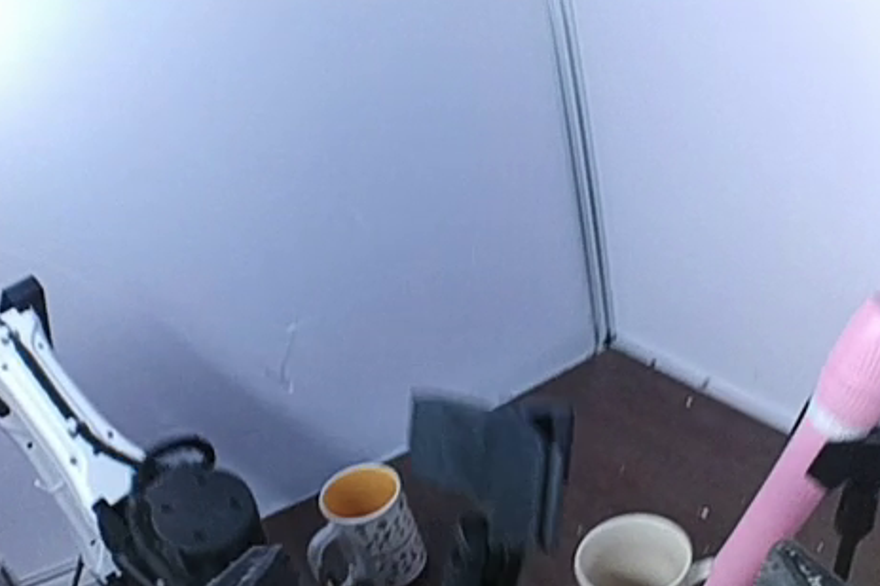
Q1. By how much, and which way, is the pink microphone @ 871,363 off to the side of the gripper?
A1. Approximately 16.5 cm to the right.

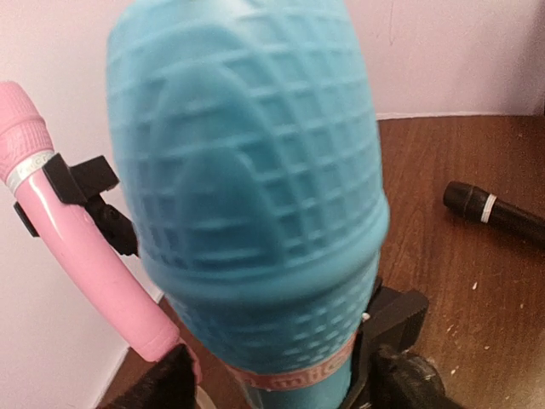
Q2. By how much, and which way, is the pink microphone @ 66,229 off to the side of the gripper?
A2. Approximately 11.9 cm to the left.

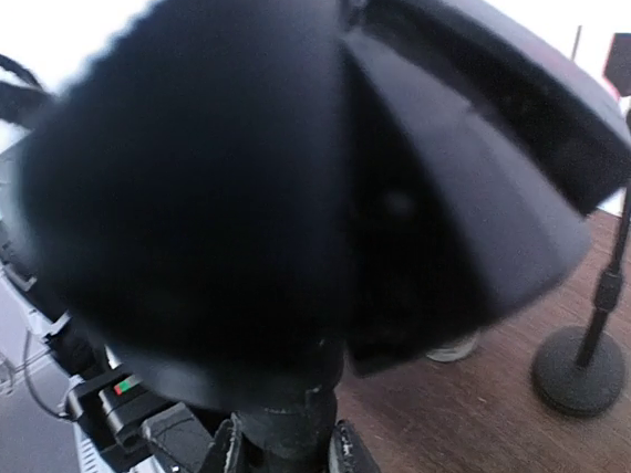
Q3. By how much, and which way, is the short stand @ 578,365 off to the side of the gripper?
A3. Approximately 29.6 cm to the right.

